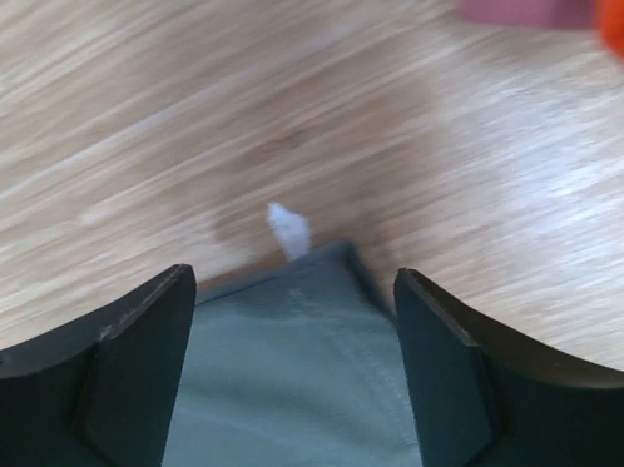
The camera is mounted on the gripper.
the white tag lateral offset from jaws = Left: 0.001 m
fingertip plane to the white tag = 0.018 m
